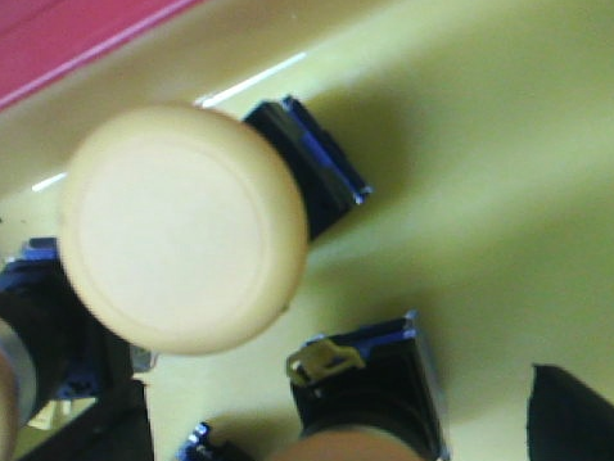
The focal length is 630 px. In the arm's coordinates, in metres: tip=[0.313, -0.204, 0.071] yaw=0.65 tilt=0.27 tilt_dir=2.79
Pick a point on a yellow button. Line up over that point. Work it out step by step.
Yellow button: at (183, 231)
Going straight down, the gripper lands at: (351, 423)
Gap right in the image ≈ -0.021 m
Gap up in the image ≈ 0.039 m
Image right, in the arm's axes = (cos(yaw), sin(yaw)) = (cos(0.65), sin(0.65)) = (0.796, 0.605)
Image up, in the arm's axes = (-sin(yaw), cos(yaw)) = (-0.605, 0.796)
Move = gap right × image right + gap up × image up = -0.021 × (0.796, 0.605) + 0.039 × (-0.605, 0.796) = (-0.040, 0.018) m
Goal = tip + move = (0.313, -0.204) + (-0.040, 0.018) = (0.273, -0.186) m
Length of the move = √((-0.040)² + 0.018²) = 0.044 m
Lined up before the move (within 0.02 m)? 0.044 ≥ 0.02, so no
